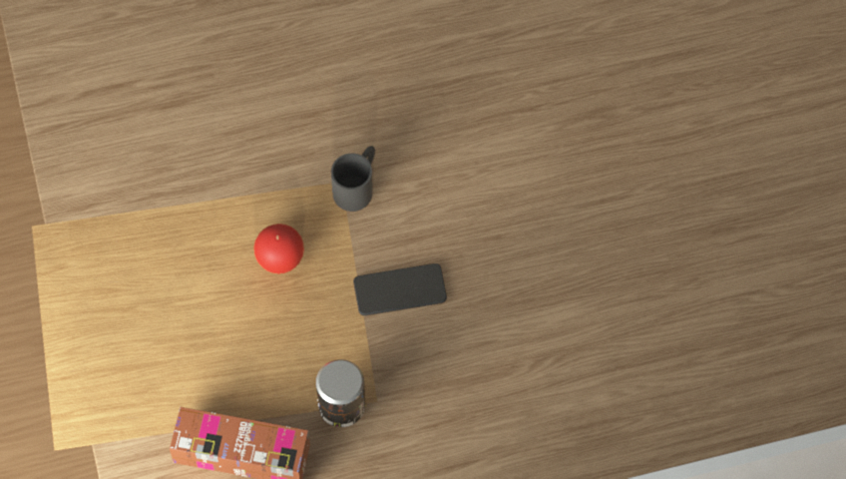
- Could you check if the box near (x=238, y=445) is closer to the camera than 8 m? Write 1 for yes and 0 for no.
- 1
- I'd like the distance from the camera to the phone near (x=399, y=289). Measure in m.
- 3.74 m
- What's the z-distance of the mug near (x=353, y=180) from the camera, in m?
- 3.83 m
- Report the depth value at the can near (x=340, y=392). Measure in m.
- 3.56 m
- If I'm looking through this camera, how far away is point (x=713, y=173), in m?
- 3.84 m
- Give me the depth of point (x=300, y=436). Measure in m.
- 3.58 m
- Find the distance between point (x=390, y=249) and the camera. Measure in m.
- 3.78 m
